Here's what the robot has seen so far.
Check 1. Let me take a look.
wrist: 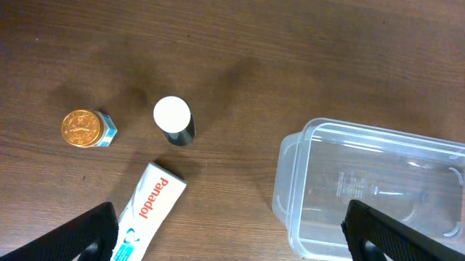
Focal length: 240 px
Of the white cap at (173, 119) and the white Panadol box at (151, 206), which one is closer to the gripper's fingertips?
the white cap

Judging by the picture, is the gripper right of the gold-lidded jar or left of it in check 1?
right

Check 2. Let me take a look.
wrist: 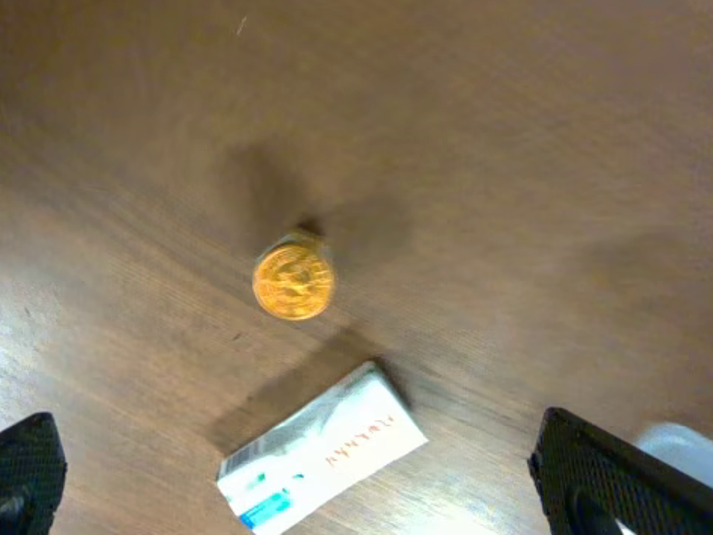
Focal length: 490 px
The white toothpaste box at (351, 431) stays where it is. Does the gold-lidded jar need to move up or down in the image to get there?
down

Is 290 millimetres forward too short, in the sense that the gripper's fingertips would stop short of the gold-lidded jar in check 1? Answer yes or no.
no

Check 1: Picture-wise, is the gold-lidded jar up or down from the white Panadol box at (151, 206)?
up

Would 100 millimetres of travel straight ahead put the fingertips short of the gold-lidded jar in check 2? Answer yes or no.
yes

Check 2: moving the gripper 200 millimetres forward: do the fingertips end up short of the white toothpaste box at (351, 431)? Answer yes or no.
no

